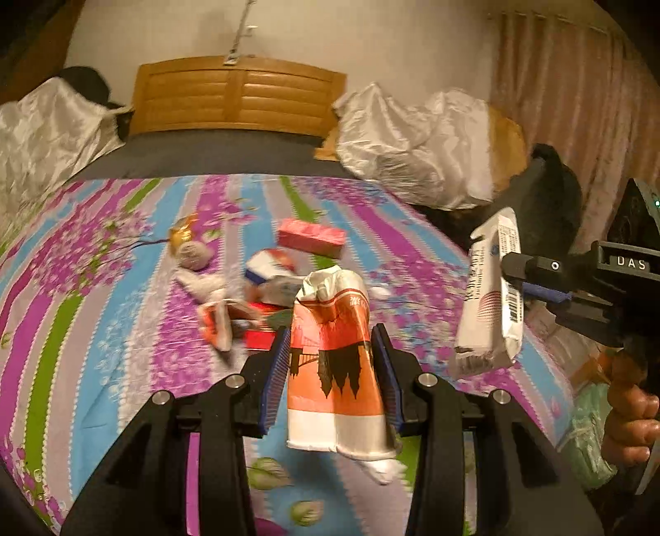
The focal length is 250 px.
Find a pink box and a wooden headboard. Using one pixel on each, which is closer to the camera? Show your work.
Pink box: at (317, 239), depth ≈ 48.4 cm
Wooden headboard: at (258, 93), depth ≈ 132.0 cm
Comparison: 48.4 < 132.0
Closer: pink box
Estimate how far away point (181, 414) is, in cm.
6.1
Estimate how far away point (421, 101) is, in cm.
162.8
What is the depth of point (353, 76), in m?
1.425
